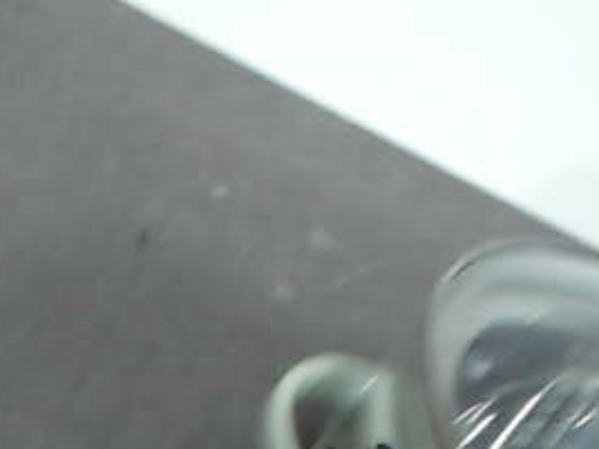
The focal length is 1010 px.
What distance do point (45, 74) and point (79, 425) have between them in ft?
0.901

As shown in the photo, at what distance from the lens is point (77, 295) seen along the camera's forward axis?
1.468 ft

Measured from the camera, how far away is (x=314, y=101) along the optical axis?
765mm

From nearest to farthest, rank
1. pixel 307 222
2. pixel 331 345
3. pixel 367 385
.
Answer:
1. pixel 367 385
2. pixel 331 345
3. pixel 307 222

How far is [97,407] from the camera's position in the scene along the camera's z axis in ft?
1.306

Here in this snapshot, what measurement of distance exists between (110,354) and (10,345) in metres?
0.042

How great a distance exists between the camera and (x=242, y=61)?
2.470ft

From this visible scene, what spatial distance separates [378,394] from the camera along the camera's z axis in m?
0.271

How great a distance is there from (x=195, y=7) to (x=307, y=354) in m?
0.336

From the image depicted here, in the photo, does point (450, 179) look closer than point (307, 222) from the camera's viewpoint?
No

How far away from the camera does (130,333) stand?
443 mm

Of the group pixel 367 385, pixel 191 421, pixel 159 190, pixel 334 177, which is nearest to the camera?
pixel 367 385

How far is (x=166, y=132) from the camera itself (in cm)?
61.5

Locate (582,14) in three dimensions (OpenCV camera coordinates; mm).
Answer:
(202, -150, 715)

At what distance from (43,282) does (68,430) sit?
0.084 metres

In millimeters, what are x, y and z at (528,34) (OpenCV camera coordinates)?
(165, -137, 725)

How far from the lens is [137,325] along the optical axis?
0.450 metres

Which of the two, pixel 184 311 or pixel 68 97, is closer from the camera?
pixel 184 311

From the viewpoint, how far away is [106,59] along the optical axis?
2.155 ft

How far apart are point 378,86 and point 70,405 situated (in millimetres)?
427

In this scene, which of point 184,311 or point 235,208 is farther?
point 235,208

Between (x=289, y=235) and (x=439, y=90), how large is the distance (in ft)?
0.743

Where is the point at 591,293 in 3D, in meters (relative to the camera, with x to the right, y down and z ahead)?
(0.106, 0.025, 0.362)
